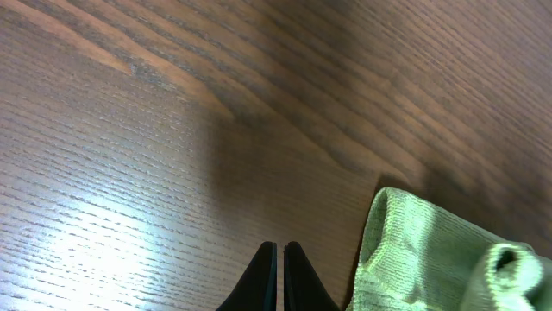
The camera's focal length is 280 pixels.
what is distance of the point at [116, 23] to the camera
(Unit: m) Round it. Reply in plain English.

The depth of the point at [116, 23] is 0.15m.

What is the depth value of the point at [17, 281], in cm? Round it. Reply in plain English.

From the lens, the point at [17, 281] is about 14cm away.

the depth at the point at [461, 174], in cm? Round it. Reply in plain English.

From where the picture was taken, the point at [461, 174] is about 22cm away.

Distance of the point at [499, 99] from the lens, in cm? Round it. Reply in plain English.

Seen from the camera, the point at [499, 99] lies at a depth of 23cm.

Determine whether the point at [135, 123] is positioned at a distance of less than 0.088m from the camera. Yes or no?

No

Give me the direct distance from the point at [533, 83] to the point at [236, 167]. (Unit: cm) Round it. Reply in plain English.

distance from the point at [533, 83] to the point at [236, 167] is roughly 26cm

